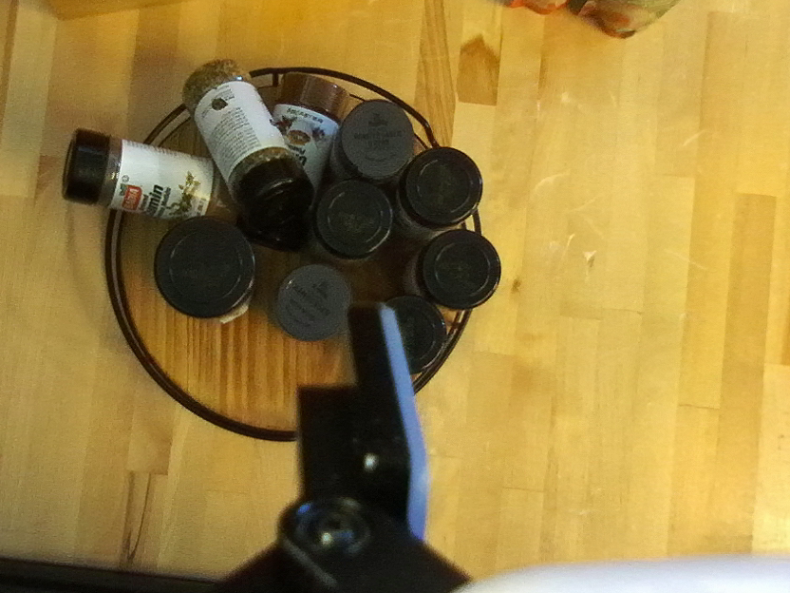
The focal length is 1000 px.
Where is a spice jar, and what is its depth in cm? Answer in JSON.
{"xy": [256, 162], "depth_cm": 57.1}
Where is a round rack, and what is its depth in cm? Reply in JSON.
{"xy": [231, 369], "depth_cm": 66.3}
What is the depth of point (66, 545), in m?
0.67
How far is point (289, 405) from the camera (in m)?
0.66
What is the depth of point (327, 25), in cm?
69.4
